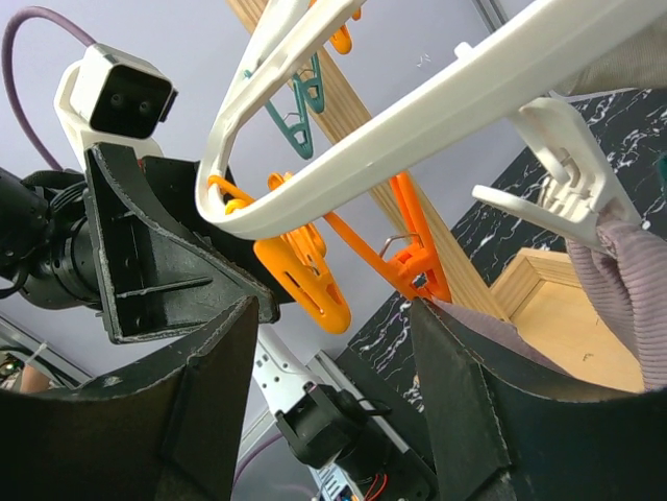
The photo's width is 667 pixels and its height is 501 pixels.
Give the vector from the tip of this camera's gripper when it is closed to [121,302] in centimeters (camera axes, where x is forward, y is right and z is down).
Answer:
(4.5, -10.2, 0.3)

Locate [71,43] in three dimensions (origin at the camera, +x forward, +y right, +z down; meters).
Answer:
(0.589, -0.389, -0.309)

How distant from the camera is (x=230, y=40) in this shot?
2.132 feet

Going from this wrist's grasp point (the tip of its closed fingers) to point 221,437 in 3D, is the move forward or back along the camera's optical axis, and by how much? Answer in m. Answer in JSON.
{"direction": "back", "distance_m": 0.045}

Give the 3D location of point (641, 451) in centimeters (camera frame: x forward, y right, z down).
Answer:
(4.1, 3.1, 2.0)

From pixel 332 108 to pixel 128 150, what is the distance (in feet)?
0.703

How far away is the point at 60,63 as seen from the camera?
59.0cm

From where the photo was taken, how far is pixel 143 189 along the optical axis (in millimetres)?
201

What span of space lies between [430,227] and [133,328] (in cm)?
33.0

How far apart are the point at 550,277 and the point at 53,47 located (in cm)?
76.9

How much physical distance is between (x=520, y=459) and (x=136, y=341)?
7.10 inches

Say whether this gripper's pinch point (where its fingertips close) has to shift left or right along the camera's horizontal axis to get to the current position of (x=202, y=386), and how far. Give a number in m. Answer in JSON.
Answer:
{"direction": "left", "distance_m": 0.028}

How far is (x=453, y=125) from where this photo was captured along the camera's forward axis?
3.90 inches

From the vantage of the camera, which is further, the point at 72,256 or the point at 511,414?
the point at 72,256

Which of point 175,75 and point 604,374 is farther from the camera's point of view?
point 175,75

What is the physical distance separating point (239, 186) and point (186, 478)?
0.655m

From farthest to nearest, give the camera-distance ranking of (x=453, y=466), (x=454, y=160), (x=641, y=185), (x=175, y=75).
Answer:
(x=454, y=160)
(x=175, y=75)
(x=641, y=185)
(x=453, y=466)

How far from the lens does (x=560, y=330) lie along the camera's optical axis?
0.481 m

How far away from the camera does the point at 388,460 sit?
1.641 ft

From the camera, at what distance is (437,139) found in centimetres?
10.3

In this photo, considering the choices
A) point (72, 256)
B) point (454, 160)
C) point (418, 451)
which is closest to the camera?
point (72, 256)

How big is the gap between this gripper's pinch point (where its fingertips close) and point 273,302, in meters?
0.040

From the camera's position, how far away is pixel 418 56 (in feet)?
2.557

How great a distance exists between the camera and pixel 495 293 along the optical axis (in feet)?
1.749

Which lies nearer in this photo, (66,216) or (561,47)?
(561,47)

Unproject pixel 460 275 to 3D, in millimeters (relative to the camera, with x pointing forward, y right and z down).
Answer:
(478, 143, 23)

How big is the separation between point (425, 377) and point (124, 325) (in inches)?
5.73
